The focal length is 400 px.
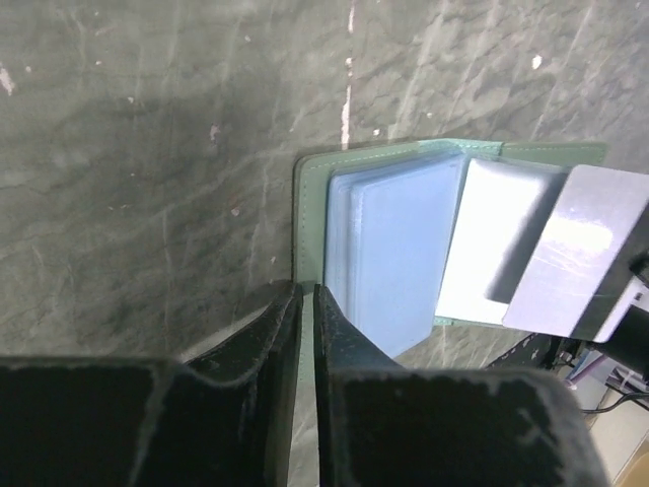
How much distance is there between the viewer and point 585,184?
159 millimetres

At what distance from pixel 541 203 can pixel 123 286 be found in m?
0.163

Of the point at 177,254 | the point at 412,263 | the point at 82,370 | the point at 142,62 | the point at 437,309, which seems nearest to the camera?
the point at 82,370

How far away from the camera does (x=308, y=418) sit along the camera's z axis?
0.655ft

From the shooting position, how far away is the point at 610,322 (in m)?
0.190

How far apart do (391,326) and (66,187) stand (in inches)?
5.21

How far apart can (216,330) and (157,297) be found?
0.027 meters

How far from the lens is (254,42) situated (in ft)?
0.359

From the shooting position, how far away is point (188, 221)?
0.120m

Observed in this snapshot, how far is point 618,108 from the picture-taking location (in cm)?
26.8

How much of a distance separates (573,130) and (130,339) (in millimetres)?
265

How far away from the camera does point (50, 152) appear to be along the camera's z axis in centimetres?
9.2

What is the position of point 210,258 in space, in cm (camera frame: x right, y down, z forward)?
(-3.7, 0.4, 12.9)

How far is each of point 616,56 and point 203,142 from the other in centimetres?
25.7

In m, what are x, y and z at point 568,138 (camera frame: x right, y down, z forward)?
(0.151, -0.066, 0.242)

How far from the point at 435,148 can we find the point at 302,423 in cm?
14.6

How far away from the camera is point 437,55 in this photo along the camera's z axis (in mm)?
151

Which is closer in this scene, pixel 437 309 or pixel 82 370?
pixel 82 370

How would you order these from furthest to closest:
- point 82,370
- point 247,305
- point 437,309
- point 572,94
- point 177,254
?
point 572,94, point 437,309, point 247,305, point 177,254, point 82,370

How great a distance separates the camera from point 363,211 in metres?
0.141

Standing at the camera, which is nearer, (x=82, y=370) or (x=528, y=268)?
(x=82, y=370)

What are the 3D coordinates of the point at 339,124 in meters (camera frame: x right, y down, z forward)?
(0.005, -0.042, 0.138)

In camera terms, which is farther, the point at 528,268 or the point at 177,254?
the point at 528,268
